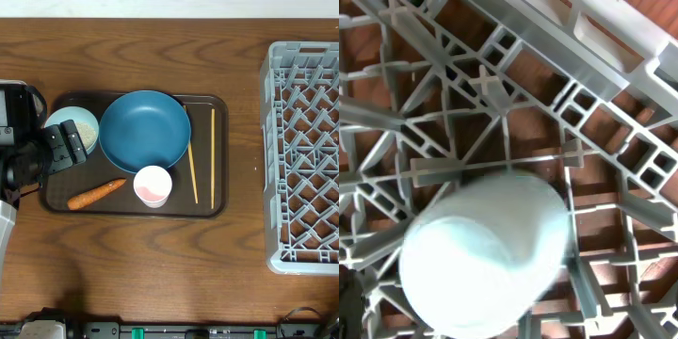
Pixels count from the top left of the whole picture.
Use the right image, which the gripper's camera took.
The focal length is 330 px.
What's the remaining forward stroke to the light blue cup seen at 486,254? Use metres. 0.027 metres
